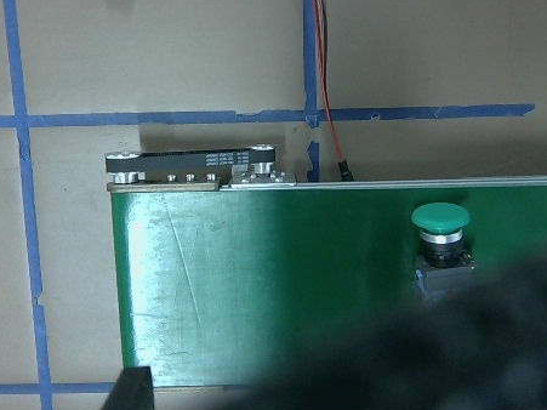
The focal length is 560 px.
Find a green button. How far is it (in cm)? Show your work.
Pixel: (436, 217)
Edges: (411, 218), (469, 218)
Apparent size = 469 − 411 = 58 px
Real size ≈ 4.0 cm
Distance from the camera = focal length × real size / apparent size = 560 × 4.0 / 58 = 38.6 cm
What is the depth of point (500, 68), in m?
0.46
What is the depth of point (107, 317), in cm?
49.6
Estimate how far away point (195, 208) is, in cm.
40.7
